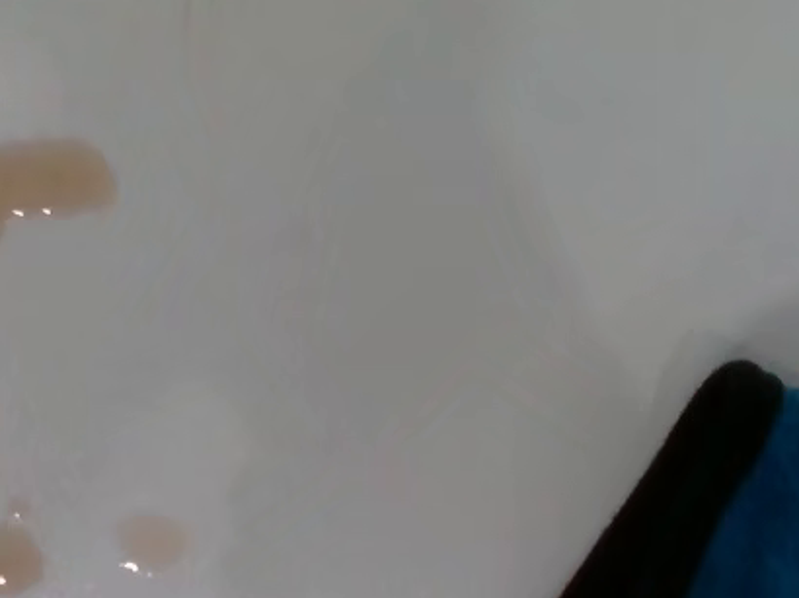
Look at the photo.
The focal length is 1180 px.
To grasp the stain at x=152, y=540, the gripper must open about 1.1 cm.
